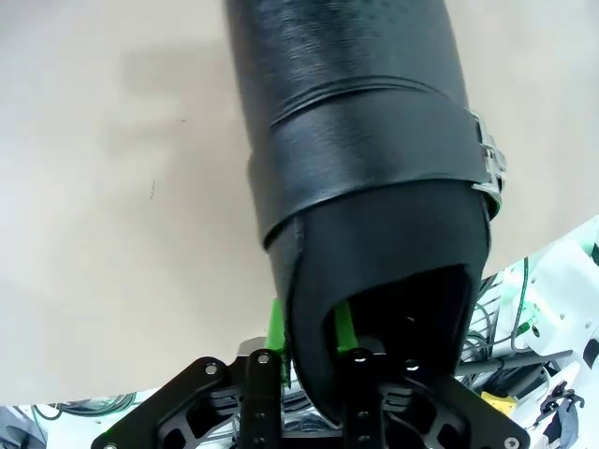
<question>From the viewpoint of this shot, is the spot at pixel (500,17) under 8 cm away? Return JSON.</question>
<answer>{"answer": false}</answer>
<question>Identify whichever of the spot at pixel (564,354) and the spot at pixel (367,245) lies farther from the camera. Return JSON.</question>
<answer>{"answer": "spot at pixel (564,354)"}</answer>
<question>The spot at pixel (209,324) closer than 11 cm to the lens? Return JSON.</question>
<answer>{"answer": false}</answer>
